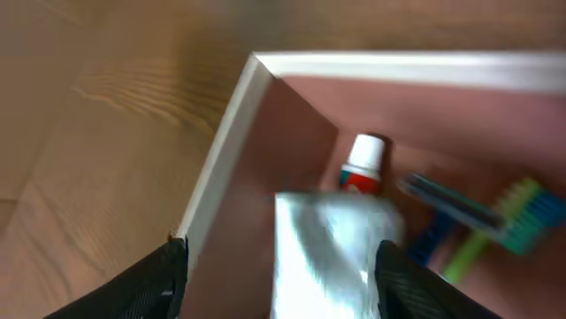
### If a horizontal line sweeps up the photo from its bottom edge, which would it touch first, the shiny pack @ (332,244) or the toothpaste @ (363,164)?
the shiny pack

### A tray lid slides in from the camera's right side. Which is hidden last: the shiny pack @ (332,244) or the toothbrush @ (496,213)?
the shiny pack

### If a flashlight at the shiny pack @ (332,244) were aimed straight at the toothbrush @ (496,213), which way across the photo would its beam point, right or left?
right

